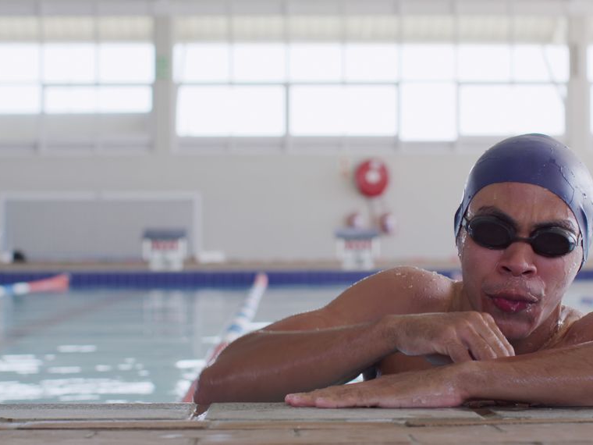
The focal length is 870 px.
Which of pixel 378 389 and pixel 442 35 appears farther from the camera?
pixel 442 35

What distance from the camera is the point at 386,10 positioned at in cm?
1600

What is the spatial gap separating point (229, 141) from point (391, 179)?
3.09 metres

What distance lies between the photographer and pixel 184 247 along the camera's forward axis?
45.5ft

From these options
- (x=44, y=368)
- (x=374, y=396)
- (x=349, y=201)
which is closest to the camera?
(x=374, y=396)

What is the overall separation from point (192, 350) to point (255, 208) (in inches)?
418

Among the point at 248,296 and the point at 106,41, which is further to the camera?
the point at 106,41

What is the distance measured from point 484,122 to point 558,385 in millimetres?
15279

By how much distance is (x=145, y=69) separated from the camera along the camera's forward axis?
53.3 feet

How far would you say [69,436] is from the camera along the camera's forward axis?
1.30 m

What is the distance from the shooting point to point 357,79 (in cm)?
1617

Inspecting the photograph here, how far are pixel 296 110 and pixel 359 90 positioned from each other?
1.23m

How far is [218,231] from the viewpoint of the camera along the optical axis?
1607 cm

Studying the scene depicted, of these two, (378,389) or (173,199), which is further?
(173,199)

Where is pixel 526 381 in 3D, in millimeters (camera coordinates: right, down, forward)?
(410, 283, 1545)

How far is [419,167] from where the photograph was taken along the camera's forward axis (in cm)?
1611

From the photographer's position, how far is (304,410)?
1.54 meters

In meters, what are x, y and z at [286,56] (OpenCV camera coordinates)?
(-0.18, -3.08, 16.21)

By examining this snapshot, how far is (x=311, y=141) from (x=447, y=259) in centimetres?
353

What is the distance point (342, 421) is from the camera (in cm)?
140

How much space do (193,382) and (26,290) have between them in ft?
23.4

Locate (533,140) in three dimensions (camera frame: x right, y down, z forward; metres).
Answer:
(0.52, -0.18, 1.90)

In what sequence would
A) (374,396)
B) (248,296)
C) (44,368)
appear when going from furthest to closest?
1. (248,296)
2. (44,368)
3. (374,396)
